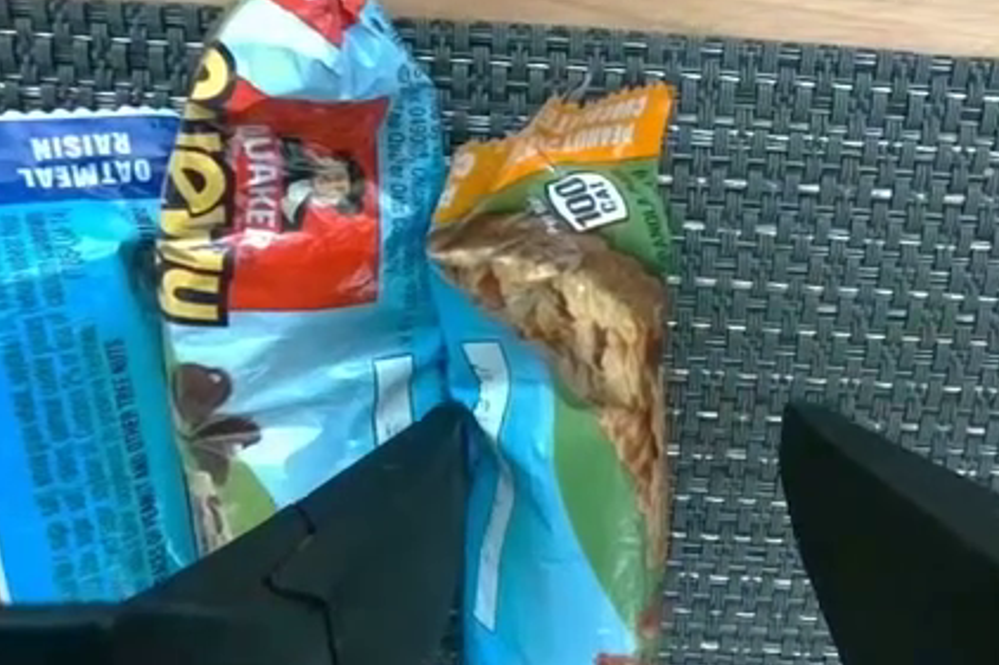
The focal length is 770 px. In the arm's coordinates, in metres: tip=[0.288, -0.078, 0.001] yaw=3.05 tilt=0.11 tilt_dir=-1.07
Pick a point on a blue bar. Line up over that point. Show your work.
Blue bar: at (29, 341)
Where the gripper would land: (642, 440)
Offset right in the image ≈ -0.076 m
Offset up in the image ≈ 0.017 m
Image right, in the arm's axes = (cos(yaw), sin(yaw)) = (cos(3.05), sin(3.05)) = (-0.996, 0.091)
Image up, in the arm's axes = (-sin(yaw), cos(yaw)) = (-0.091, -0.996)
Move = offset right × image right + offset up × image up = -0.076 × (-0.996, 0.091) + 0.017 × (-0.091, -0.996) = (0.074, -0.024) m
Target = tip + move = (0.288, -0.078) + (0.074, -0.024) = (0.362, -0.102) m
Distance to move = √(0.074² + (-0.024)²) = 0.078 m
Lined up to begin with (within 0.02 m)? 0.078 ≥ 0.02, so no
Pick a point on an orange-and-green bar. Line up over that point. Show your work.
Orange-and-green bar: at (562, 341)
Where the gripper would land: (642, 440)
Offset right in the image ≈ -0.011 m
Offset up in the image ≈ 0.018 m
Image right, in the arm's axes = (cos(yaw), sin(yaw)) = (cos(3.05), sin(3.05)) = (-0.996, 0.091)
Image up, in the arm's axes = (-sin(yaw), cos(yaw)) = (-0.091, -0.996)
Move = offset right × image right + offset up × image up = -0.011 × (-0.996, 0.091) + 0.018 × (-0.091, -0.996) = (0.009, -0.019) m
Target = tip + move = (0.288, -0.078) + (0.009, -0.019) = (0.297, -0.097) m
Distance to move = √(0.009² + (-0.019)²) = 0.021 m
Lined up to begin with (within 0.02 m)? 0.021 ≥ 0.02, so no
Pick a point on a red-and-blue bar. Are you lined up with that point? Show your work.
Red-and-blue bar: at (289, 223)
Where the gripper would land: (642, 440)
Offset right in the image ≈ -0.044 m
Offset up in the image ≈ 0.031 m
Image right, in the arm's axes = (cos(yaw), sin(yaw)) = (cos(3.05), sin(3.05)) = (-0.996, 0.091)
Image up, in the arm's axes = (-sin(yaw), cos(yaw)) = (-0.091, -0.996)
Move = offset right × image right + offset up × image up = -0.044 × (-0.996, 0.091) + 0.031 × (-0.091, -0.996) = (0.041, -0.035) m
Target = tip + move = (0.288, -0.078) + (0.041, -0.035) = (0.329, -0.113) m
Distance to move = √(0.041² + (-0.035)²) = 0.054 m
Lined up (within 0.02 m)? 0.054 ≥ 0.02, so no
